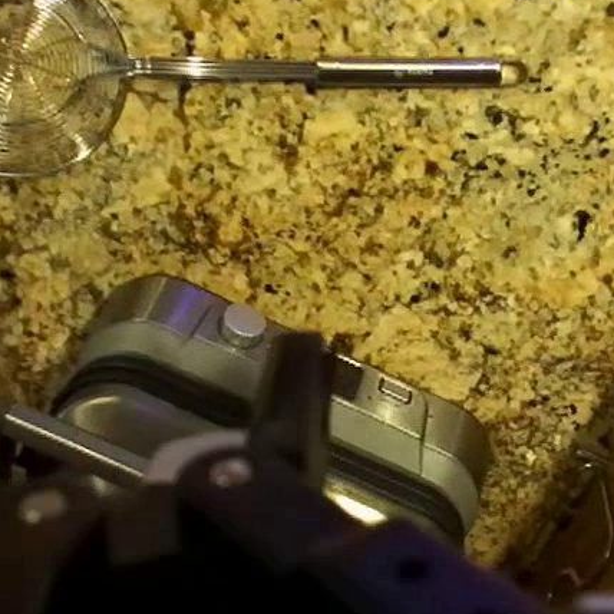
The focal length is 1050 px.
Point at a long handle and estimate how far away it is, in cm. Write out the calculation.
Location: (191, 71)
Edge pixels: (128, 73), (524, 73)
Size in pixels = 524 - 128 = 396 px
True size ~ 26.1 cm
Distance from the camera = focal length * true size / size in pixels = 1050 * 26.1 / 396 = 69.2 cm
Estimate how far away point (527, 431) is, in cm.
79.1
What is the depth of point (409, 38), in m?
0.681
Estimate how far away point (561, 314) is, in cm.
75.2
